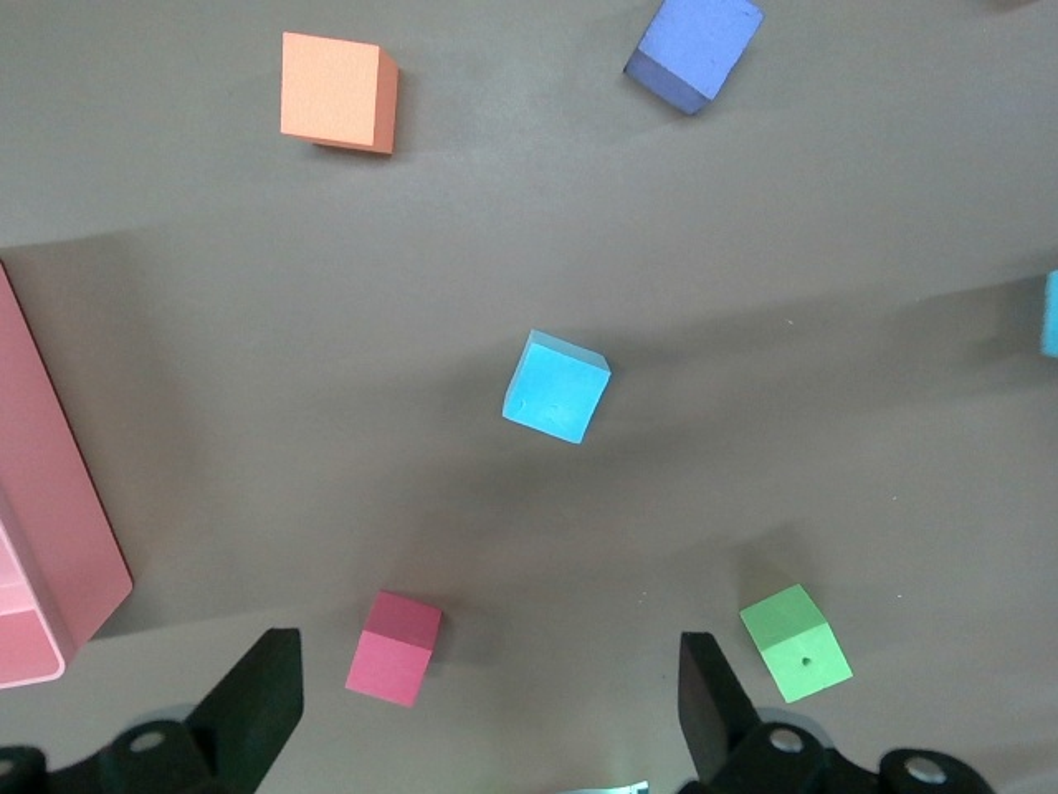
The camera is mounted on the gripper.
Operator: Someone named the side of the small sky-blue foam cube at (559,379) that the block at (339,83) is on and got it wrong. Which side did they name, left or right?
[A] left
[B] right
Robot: [B]
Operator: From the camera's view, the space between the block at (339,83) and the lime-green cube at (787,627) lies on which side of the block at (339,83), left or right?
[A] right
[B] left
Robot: [A]
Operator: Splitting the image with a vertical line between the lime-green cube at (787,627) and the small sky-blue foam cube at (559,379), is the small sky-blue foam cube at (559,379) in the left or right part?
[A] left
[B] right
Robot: [A]
